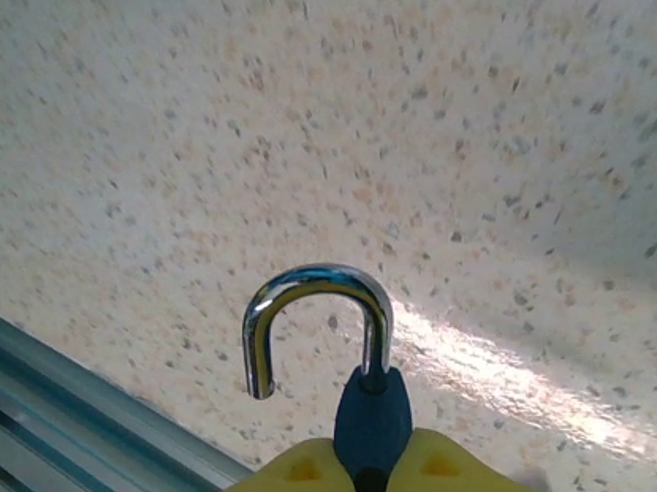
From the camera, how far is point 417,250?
0.172m

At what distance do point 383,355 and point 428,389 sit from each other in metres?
0.092

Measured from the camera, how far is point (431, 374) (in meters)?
0.176

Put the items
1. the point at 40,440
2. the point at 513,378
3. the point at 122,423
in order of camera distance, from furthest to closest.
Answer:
the point at 40,440, the point at 122,423, the point at 513,378

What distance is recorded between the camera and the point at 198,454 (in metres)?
0.232

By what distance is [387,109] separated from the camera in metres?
0.171

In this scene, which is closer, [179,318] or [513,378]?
[513,378]

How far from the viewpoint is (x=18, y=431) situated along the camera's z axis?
0.293 metres

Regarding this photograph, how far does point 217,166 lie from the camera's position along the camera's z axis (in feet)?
0.673

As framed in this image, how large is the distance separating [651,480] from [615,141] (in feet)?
0.276

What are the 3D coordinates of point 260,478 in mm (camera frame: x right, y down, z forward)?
(-8, 29, 79)

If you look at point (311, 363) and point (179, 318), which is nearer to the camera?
point (311, 363)

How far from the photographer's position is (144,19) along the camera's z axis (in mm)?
212

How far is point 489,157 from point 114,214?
0.143m

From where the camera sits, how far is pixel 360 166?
0.178 meters

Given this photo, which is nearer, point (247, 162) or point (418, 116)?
point (418, 116)

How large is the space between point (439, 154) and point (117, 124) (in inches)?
4.84

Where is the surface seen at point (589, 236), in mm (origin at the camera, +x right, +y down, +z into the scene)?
(64, -2, 148)

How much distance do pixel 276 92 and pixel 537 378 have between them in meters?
0.112

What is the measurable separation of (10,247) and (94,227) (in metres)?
0.056

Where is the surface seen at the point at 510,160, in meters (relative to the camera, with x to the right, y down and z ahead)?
(0.046, -0.022, 0.155)

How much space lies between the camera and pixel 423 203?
0.169 metres

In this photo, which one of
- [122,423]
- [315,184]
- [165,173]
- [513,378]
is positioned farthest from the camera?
[122,423]
